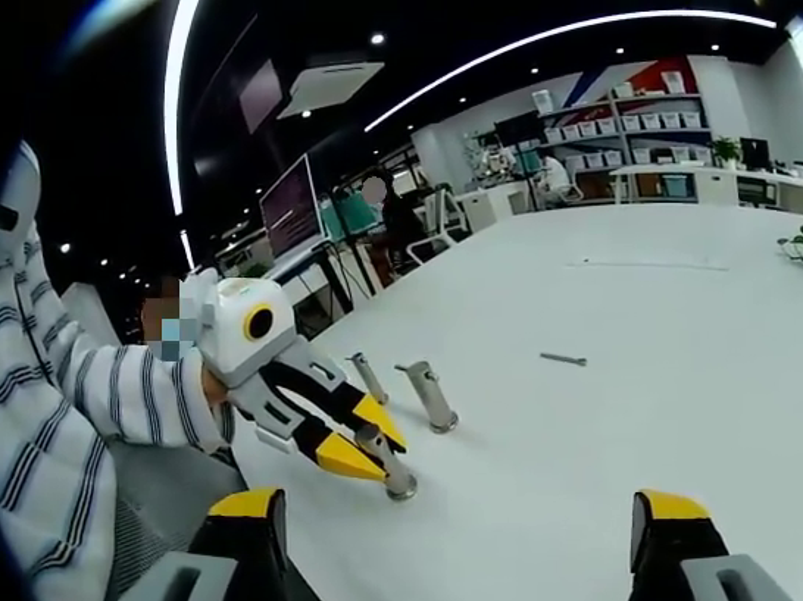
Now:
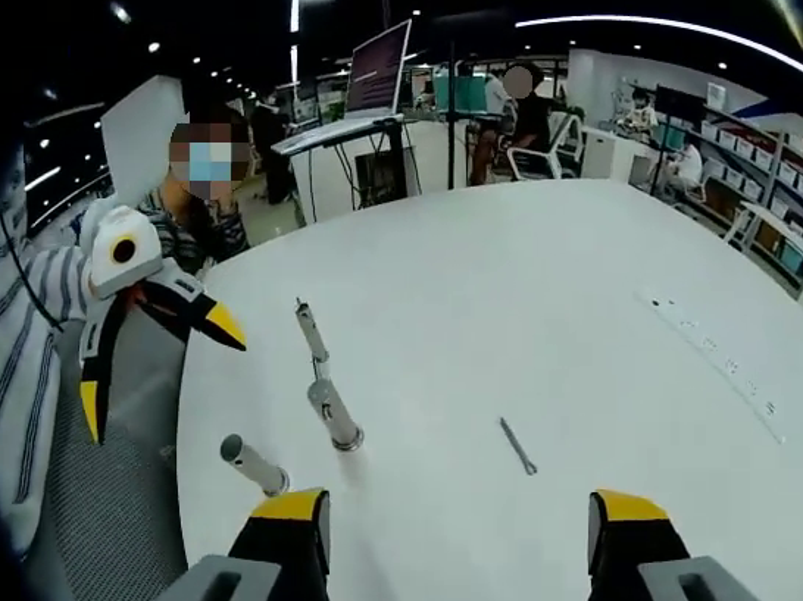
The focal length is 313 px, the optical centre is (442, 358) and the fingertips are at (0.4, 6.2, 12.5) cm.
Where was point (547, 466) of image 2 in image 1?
[592, 356]
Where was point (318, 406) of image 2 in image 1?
[422, 377]
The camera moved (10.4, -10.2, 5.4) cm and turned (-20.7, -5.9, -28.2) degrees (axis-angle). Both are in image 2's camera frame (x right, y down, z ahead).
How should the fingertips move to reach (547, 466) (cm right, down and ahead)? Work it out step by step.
Match in image 1: (592, 356)
Lens distortion: small
Without the rotation = (592, 356) rotated by (20.7, 5.9, 28.2) degrees = (647, 328)
Shift in y = 328 − 466 = -138 px
Pixels from centre = 328 − 358 = -30 px
Depth = (focal length × move down − pixels from centre × move ahead) / shift = (313 × (-10.2) − (-30) × 5.4) / (-138) = (-3192.6 − (-162)) / (-138) = -3030.6 / (-138) = 22.0 cm
Right of the camera ≈ 8.1 cm
Down from the camera ≈ 8.3 cm
From the fingertips = (right, down, depth) − fingertips = (8.1, 8.3, 22.0) − (0.4, 6.2, 12.5) = (7.7, 2.1, 9.5) cm
Between the fingers? no
